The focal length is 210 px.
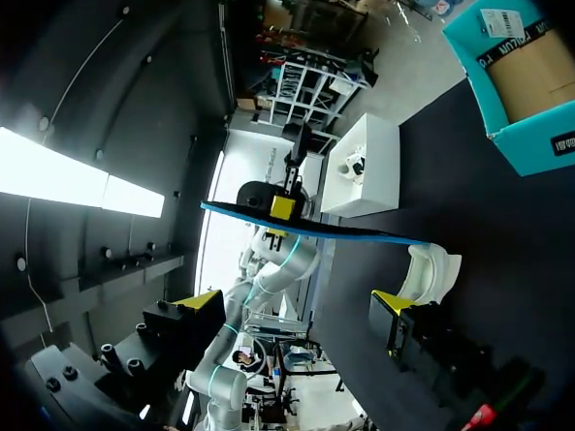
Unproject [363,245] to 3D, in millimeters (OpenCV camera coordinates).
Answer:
(291, 116, 742)

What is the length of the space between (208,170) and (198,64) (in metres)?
2.648

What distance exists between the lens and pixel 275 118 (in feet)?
16.127

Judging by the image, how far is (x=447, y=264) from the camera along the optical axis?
30.2cm

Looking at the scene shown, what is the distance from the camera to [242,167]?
4921mm

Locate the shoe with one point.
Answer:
(429, 273)

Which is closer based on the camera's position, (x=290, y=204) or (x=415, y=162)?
(x=290, y=204)

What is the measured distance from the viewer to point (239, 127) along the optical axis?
192.88 inches

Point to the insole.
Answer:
(312, 231)

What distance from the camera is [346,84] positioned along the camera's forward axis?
9.351 feet

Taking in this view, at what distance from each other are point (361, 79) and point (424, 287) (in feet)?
11.015

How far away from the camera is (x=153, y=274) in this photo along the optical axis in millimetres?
3029

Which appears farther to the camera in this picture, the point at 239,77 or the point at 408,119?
the point at 239,77

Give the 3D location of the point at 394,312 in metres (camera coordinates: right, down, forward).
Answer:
(0.048, 0.044, 0.076)

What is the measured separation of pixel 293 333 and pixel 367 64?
415.1cm

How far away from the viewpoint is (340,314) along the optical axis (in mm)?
786

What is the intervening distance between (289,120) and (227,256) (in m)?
3.642

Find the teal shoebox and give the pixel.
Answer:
(526, 89)

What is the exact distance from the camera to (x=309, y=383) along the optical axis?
2541 millimetres

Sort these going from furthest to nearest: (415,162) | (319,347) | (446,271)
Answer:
(319,347), (415,162), (446,271)
